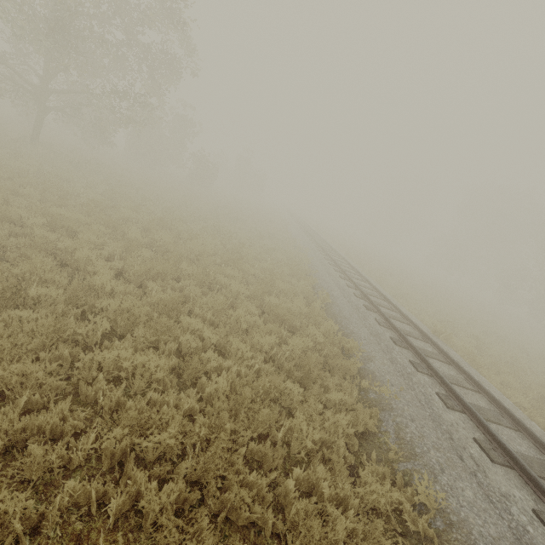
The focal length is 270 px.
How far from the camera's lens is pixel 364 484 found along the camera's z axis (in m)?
3.83

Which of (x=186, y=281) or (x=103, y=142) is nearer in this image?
(x=186, y=281)

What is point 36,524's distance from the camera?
8.21 ft

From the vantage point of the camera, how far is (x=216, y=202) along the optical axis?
23.8 m

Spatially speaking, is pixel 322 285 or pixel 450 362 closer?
pixel 450 362

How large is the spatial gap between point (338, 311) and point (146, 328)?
22.1 feet

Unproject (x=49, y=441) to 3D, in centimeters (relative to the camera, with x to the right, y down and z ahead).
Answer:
(-234, 178, 287)

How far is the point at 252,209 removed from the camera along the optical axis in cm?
2844

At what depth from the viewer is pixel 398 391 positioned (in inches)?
244

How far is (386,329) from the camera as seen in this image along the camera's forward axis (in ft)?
30.7

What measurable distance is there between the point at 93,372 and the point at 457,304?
94.7 feet

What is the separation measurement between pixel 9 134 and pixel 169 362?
20.3 meters

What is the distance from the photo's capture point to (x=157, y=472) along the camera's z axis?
3.08m

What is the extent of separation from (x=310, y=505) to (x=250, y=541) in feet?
2.52

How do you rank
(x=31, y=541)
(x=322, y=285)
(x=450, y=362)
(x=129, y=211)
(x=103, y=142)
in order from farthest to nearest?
(x=103, y=142)
(x=322, y=285)
(x=129, y=211)
(x=450, y=362)
(x=31, y=541)

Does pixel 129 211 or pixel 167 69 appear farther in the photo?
pixel 167 69

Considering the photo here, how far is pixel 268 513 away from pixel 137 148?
98.6 ft

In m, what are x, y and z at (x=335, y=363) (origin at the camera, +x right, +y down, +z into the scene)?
(1.45, 2.10, 6.30)

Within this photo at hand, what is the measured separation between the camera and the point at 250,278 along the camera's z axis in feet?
32.0

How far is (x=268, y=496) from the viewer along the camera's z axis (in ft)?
10.7

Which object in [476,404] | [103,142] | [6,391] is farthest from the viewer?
[103,142]
